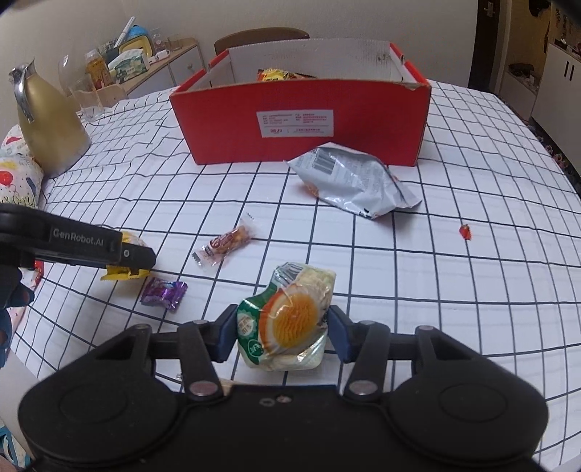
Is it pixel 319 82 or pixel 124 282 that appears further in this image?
pixel 124 282

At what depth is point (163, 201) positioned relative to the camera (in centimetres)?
30.4

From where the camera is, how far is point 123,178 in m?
0.349

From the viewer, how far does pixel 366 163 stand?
0.790 ft

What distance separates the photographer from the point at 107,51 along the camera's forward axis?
69.8 centimetres

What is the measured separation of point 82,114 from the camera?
565 mm

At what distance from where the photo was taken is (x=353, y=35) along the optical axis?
0.862m

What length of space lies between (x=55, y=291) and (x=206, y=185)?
0.798 feet

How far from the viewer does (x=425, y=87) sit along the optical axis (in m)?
0.199

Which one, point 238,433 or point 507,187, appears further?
point 507,187

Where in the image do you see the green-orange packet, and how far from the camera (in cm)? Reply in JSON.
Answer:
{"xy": [290, 318], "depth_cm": 12.3}

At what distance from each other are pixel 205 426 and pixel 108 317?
0.238 meters

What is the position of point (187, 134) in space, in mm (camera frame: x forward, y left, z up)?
(294, 118, 137)

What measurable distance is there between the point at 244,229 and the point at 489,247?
24.1 centimetres

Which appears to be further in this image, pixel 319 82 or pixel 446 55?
pixel 446 55

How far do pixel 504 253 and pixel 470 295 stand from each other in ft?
0.237

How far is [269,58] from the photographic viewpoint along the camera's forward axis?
0.373 metres

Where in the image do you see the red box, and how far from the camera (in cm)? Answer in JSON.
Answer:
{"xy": [301, 119], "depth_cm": 25.8}

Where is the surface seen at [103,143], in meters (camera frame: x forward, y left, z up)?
(0.463, 0.398, 0.229)

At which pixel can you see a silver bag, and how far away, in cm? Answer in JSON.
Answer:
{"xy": [358, 181], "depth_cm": 24.9}
